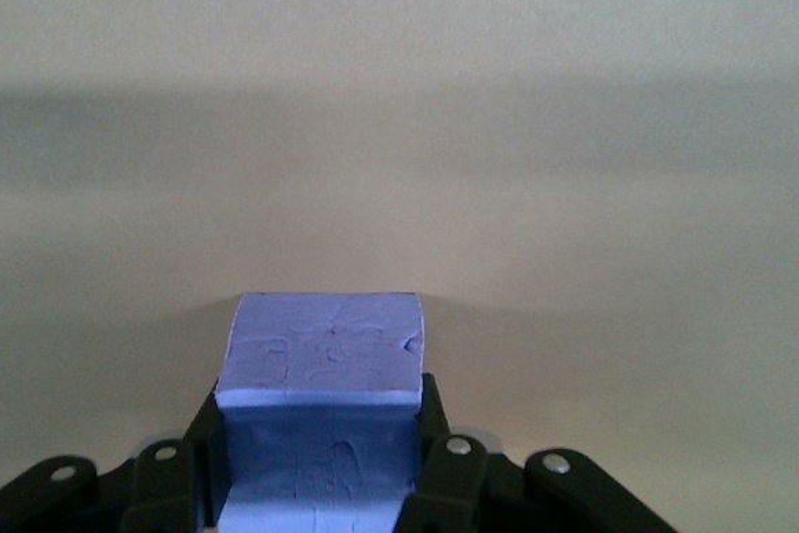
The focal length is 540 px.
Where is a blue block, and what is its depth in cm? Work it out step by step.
Pixel: (320, 384)
Edges: (222, 413), (416, 413)
Apparent size = 416 - 222 = 194 px
Real size ≈ 4.9 cm
Distance from the camera = focal length · real size / apparent size = 540 · 4.9 / 194 = 13.6 cm
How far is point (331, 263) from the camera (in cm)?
18.1
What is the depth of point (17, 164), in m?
0.167
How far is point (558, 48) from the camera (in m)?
0.160
